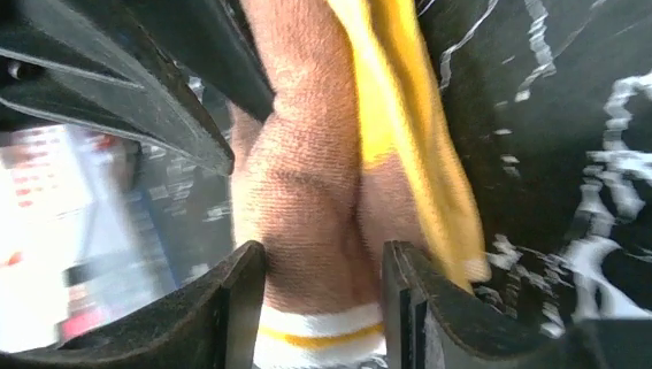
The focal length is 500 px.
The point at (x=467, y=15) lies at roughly 0.137 m from the camera.
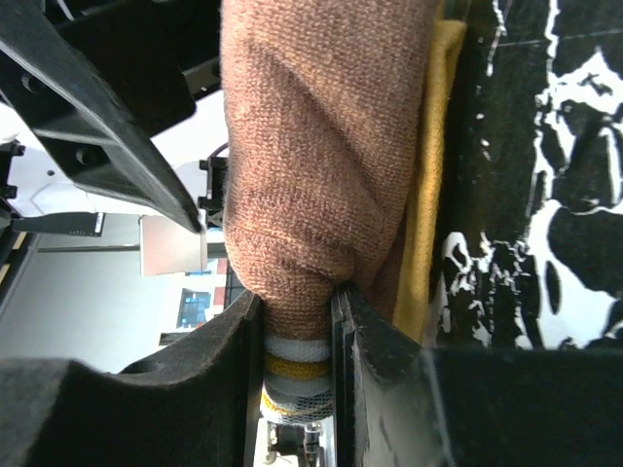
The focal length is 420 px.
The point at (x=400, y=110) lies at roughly 0.116 m from the camera.
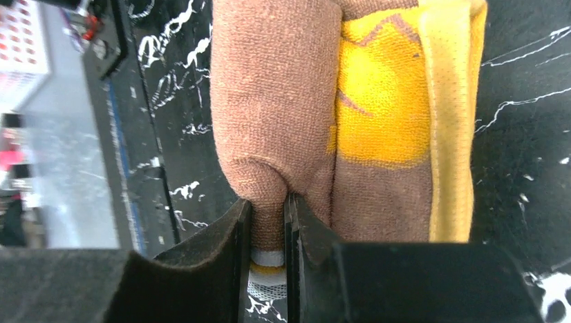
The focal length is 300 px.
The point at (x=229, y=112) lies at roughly 0.125 m from the camera.
